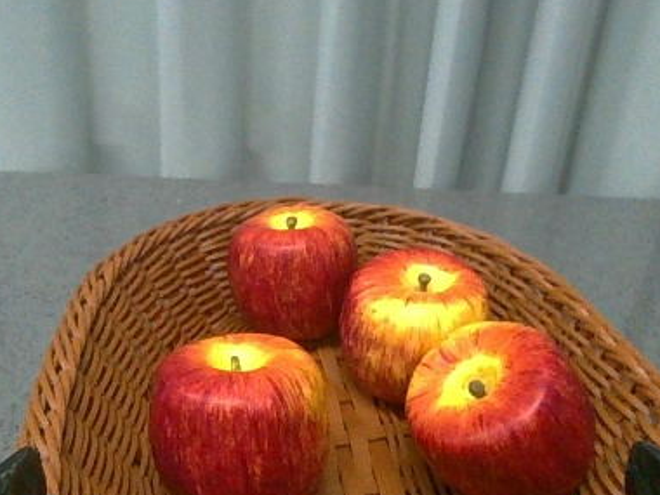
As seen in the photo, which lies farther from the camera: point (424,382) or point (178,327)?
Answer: Point (178,327)
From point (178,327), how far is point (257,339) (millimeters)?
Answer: 118 mm
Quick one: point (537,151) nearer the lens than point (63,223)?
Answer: No
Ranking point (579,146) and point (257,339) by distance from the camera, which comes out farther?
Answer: Point (579,146)
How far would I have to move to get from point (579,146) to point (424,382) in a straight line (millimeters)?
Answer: 500 mm
